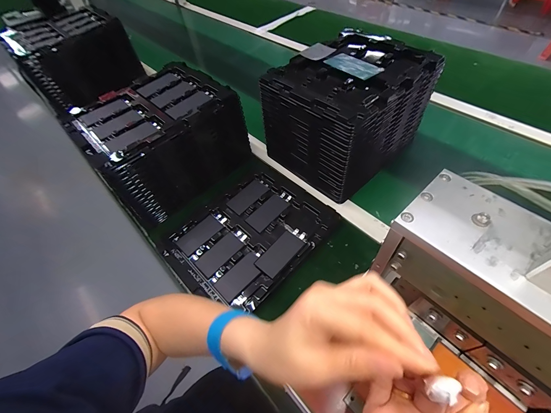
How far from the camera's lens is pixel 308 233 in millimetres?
467

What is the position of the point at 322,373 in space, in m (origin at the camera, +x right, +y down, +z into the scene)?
(0.031, 0.112, 0.179)

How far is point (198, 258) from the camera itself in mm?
469

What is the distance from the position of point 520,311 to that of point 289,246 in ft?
1.001

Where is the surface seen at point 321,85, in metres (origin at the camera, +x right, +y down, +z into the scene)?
(0.085, -0.223, 0.492)

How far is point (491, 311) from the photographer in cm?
20.3

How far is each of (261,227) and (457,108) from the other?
584 millimetres

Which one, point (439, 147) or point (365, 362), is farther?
point (439, 147)

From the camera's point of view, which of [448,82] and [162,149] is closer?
[162,149]

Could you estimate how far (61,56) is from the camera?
746 millimetres

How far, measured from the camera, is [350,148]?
42.9cm

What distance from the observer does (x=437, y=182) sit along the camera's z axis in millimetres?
238

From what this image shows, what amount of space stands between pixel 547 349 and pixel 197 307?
0.318m

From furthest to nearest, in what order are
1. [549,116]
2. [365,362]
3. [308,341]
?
[549,116]
[308,341]
[365,362]

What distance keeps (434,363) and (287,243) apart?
0.306 metres

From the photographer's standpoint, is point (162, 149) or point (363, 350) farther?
point (162, 149)

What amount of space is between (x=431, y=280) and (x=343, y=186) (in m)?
0.284

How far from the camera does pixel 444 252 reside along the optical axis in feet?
0.657

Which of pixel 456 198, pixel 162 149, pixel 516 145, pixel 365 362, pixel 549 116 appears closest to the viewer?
pixel 365 362

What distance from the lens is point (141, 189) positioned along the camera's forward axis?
474 mm

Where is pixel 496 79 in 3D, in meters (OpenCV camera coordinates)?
(0.635, -0.366, 0.767)

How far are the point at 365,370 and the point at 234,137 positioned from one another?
0.481 m

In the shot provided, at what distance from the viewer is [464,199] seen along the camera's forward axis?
8.87 inches
